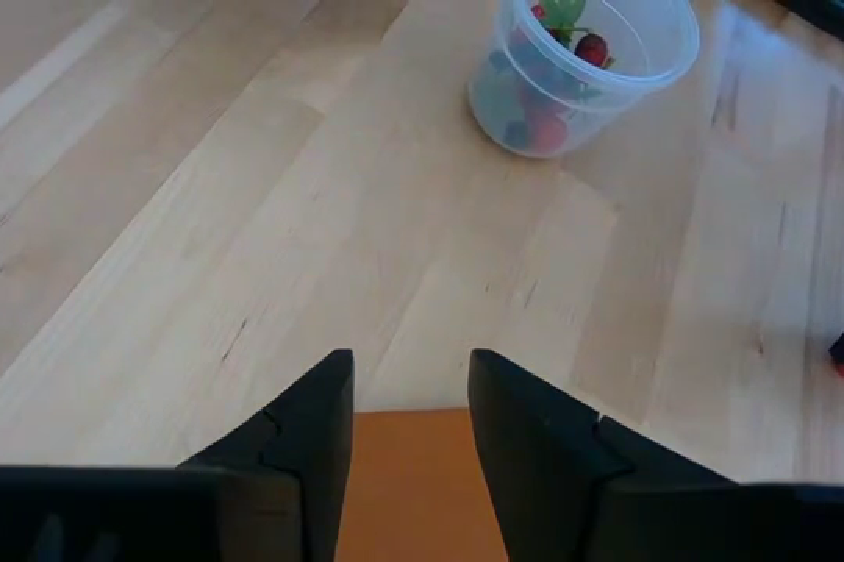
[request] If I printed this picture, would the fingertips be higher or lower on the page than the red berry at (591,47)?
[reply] lower
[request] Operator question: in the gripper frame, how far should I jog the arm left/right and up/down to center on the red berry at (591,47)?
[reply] right by 126 millimetres and up by 86 millimetres
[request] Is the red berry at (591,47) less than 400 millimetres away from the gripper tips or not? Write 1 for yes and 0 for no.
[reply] 1
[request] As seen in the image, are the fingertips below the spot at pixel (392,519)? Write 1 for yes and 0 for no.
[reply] 0
